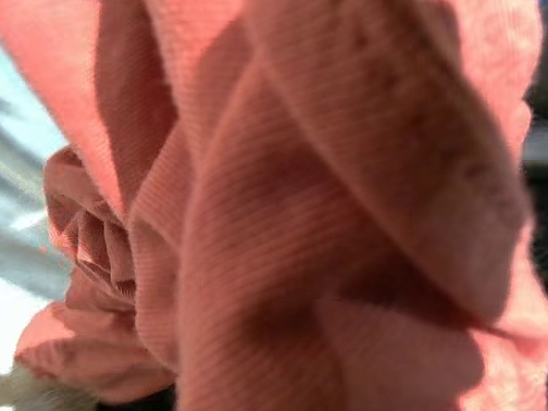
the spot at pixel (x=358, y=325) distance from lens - 6.0 cm
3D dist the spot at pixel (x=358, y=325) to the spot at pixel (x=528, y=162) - 26.5 cm
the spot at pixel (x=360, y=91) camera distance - 5.3 cm
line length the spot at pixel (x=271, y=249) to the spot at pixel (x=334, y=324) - 1.5 cm
